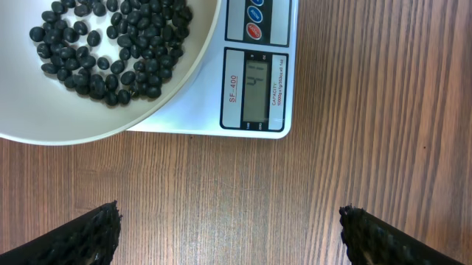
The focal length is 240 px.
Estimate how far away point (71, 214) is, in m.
0.220
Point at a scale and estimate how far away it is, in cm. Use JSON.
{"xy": [234, 104], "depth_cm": 20.0}
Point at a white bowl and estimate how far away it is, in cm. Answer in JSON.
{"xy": [49, 117], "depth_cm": 15.0}
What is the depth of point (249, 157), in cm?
22.2
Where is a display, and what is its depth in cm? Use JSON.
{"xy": [254, 115], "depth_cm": 20.3}
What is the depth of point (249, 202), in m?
0.224
